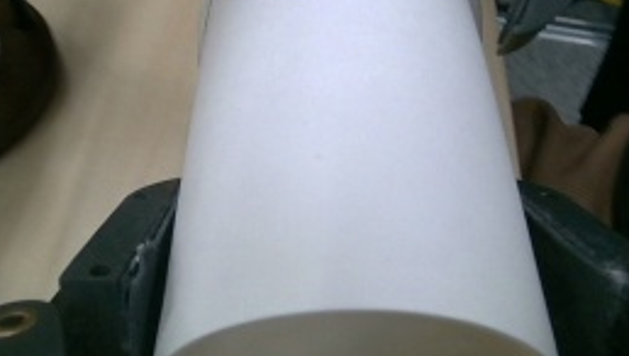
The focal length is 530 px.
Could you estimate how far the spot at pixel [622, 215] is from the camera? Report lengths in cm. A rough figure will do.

The depth is 29 centimeters.

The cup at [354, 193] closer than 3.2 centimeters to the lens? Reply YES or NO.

NO

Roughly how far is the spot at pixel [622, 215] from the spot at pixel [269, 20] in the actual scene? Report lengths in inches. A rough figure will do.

Looks like 11 inches.

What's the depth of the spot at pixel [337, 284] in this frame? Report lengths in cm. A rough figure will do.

The camera is 5 centimeters from the spot at pixel [337, 284].

